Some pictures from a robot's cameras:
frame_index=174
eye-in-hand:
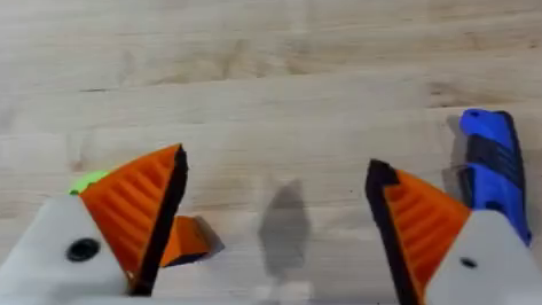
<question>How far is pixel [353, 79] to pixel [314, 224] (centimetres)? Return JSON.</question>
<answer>{"answer_cm": 15.0}</answer>
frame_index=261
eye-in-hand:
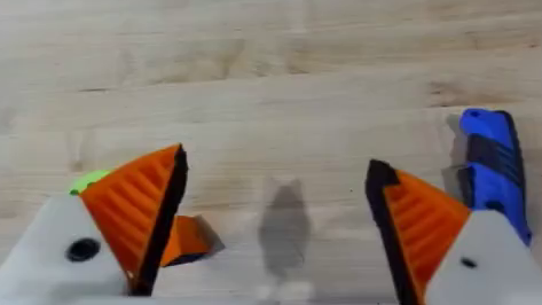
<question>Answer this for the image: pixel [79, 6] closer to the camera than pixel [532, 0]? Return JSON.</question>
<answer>{"answer": false}</answer>
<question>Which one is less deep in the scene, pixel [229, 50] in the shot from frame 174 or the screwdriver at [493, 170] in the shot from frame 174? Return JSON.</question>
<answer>{"answer": "screwdriver at [493, 170] in the shot from frame 174"}</answer>
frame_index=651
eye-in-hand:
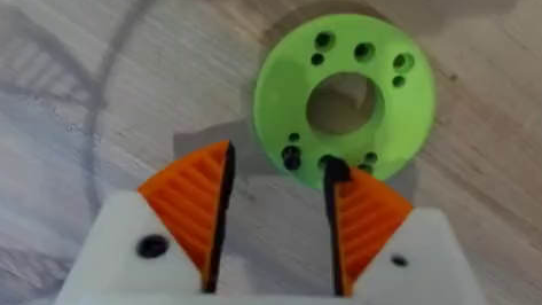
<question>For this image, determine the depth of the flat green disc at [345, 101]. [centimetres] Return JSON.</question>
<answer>{"answer_cm": 21.7}</answer>
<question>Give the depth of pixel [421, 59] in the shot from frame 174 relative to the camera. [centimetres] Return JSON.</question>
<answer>{"answer_cm": 42.0}</answer>
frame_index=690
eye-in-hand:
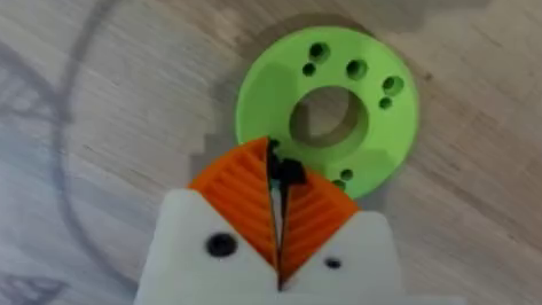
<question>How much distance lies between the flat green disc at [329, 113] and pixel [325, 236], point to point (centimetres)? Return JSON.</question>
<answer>{"answer_cm": 7.6}</answer>
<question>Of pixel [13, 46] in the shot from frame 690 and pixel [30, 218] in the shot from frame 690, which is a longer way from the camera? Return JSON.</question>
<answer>{"answer": "pixel [30, 218] in the shot from frame 690"}</answer>
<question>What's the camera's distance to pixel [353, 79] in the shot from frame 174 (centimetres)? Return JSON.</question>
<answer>{"answer_cm": 42.4}</answer>
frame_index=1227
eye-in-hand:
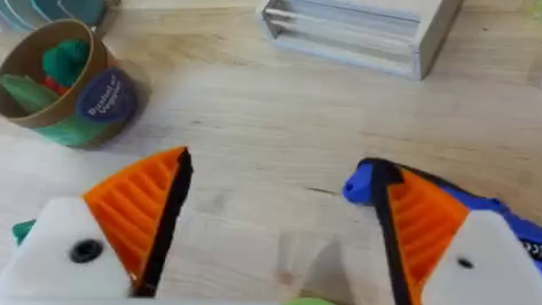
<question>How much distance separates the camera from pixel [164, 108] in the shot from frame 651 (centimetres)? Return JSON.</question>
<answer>{"answer_cm": 22.0}</answer>
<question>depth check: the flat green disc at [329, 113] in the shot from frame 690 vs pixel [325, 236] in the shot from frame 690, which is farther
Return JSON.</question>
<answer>{"answer": "flat green disc at [329, 113] in the shot from frame 690"}</answer>
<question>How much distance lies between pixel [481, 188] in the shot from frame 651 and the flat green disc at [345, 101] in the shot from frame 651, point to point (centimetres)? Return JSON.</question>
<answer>{"answer_cm": 9.6}</answer>
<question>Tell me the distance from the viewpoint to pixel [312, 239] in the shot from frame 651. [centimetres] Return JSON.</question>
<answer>{"answer_cm": 24.9}</answer>
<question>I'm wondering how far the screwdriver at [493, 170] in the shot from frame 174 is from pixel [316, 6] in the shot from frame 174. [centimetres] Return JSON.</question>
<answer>{"answer_cm": 23.8}</answer>
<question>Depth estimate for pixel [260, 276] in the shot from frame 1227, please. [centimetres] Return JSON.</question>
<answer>{"answer_cm": 38.0}</answer>
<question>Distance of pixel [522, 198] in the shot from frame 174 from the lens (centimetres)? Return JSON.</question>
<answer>{"answer_cm": 35.1}</answer>
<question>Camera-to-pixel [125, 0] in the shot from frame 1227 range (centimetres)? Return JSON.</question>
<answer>{"answer_cm": 63.9}</answer>
